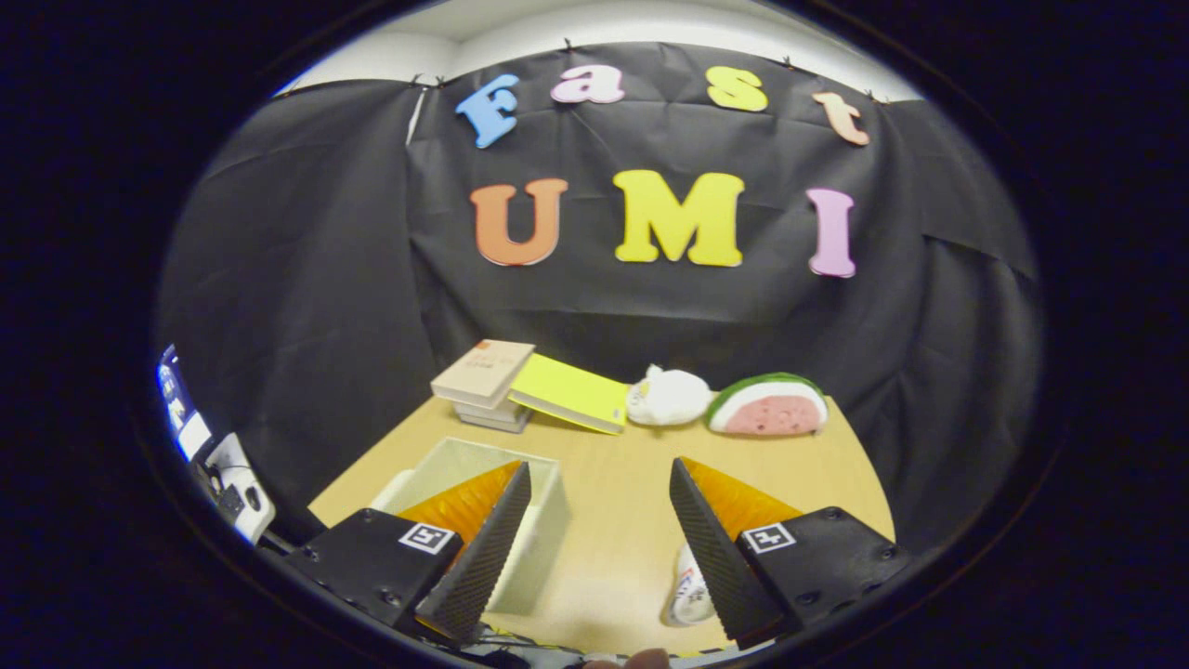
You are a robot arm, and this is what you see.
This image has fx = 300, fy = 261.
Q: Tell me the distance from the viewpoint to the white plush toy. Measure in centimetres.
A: 60.5 centimetres
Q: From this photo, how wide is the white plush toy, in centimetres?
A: 17.6 centimetres
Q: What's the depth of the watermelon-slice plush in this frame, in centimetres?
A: 55.5 centimetres
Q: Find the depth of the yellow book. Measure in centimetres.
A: 62.9 centimetres
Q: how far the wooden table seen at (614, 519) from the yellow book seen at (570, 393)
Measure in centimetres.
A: 31.7 centimetres
